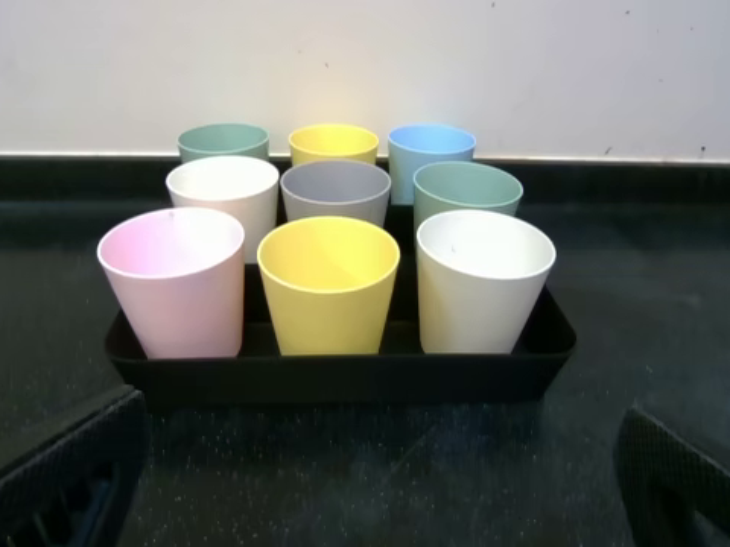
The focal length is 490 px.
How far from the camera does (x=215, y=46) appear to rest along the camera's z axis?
411 millimetres

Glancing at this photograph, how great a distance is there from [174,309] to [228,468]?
8.6 centimetres

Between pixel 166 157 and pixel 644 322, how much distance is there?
1.405 feet

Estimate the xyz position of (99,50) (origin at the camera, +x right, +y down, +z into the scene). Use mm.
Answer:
(-225, -189, 411)

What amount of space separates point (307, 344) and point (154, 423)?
0.318ft

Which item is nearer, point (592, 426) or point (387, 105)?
point (592, 426)

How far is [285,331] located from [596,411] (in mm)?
184

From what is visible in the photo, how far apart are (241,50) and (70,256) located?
0.22 meters

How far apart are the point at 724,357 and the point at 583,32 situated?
28.7 centimetres

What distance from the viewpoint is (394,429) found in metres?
0.27

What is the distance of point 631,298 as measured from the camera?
37.9 cm

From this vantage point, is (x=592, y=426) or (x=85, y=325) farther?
(x=85, y=325)

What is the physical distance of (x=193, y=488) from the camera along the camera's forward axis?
236 millimetres

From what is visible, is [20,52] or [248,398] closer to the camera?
[248,398]

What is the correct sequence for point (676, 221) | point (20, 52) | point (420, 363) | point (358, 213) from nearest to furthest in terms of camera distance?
point (420, 363) → point (358, 213) → point (20, 52) → point (676, 221)

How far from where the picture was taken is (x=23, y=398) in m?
0.28

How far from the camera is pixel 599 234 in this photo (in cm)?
46.3

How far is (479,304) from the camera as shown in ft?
0.85

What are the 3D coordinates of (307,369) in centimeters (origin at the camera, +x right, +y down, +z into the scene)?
(-3.1, 5.2, 26.5)

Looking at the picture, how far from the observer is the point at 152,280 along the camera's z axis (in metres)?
0.24

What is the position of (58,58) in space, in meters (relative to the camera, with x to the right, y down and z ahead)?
(-0.262, -0.184, 0.413)

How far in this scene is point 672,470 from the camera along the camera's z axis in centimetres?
8.1

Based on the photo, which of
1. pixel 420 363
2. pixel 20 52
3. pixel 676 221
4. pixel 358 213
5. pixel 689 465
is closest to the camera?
pixel 689 465
